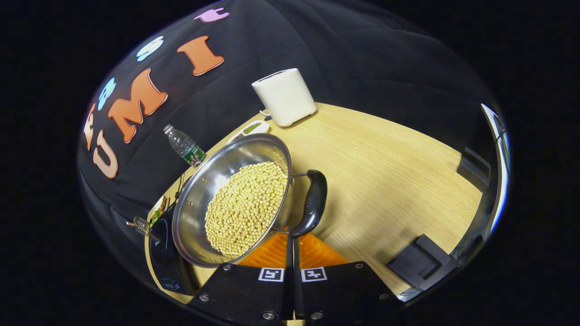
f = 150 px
Pixel (232, 146) has a depth from the camera of 11.1 inches.
The distance from pixel (220, 157) to pixel (176, 219) is 7.1 inches.
Pixel (285, 246) sits 3.9 inches from the camera.
The scene depth at pixel (220, 157) is 11.3 inches.
The distance from the camera to pixel (230, 139) exceeds that to pixel (176, 219) by 11.1 inches.
Relative to the camera, pixel (262, 59) sits at a depth of 19.9 inches.
The actual distance between pixel (262, 59) and pixel (266, 114) is close to 14.3 inches.
Measured in 3D, the distance from pixel (230, 139) to pixel (232, 146) is 9.1 inches.
